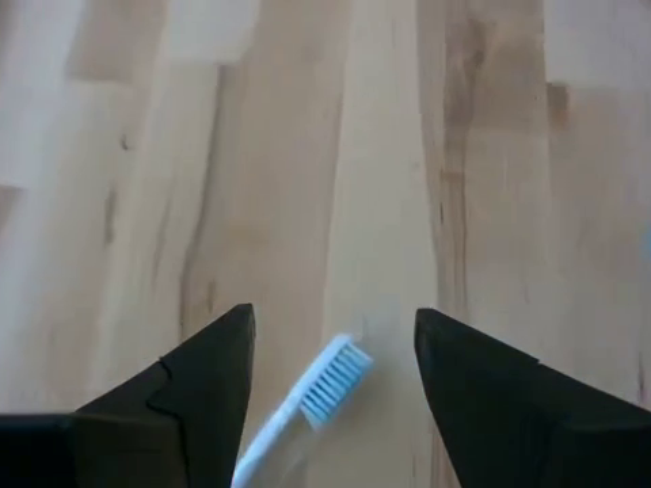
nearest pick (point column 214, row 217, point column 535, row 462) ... point column 535, row 462
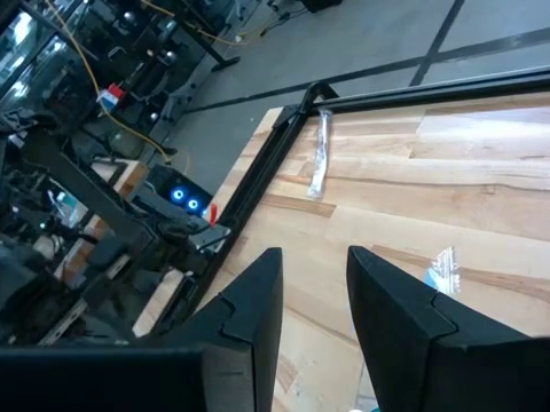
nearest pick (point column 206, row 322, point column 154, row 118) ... point column 206, row 322
